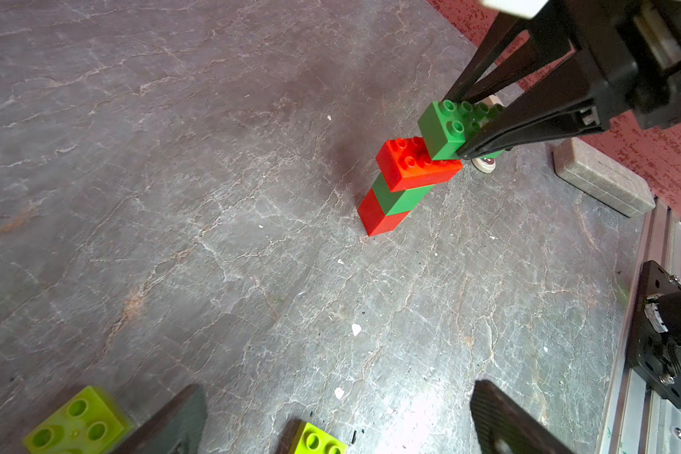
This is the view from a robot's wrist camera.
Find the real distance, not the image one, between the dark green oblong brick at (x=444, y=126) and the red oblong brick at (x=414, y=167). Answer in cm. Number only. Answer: 3.1
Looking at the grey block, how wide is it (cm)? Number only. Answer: 7.1
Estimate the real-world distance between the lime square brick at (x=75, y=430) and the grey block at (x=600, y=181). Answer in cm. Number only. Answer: 65.6
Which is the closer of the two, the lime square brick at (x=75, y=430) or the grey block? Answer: lime square brick
